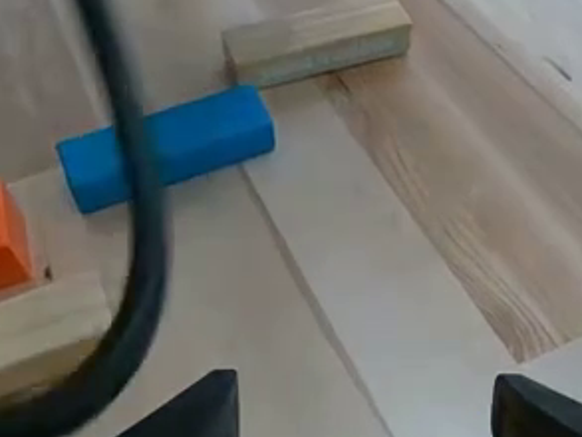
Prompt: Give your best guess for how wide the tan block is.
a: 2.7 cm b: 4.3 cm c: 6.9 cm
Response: a

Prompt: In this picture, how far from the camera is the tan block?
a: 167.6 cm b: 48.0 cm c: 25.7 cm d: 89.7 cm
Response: c

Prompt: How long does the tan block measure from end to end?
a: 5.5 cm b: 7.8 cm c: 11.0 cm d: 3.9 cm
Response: b

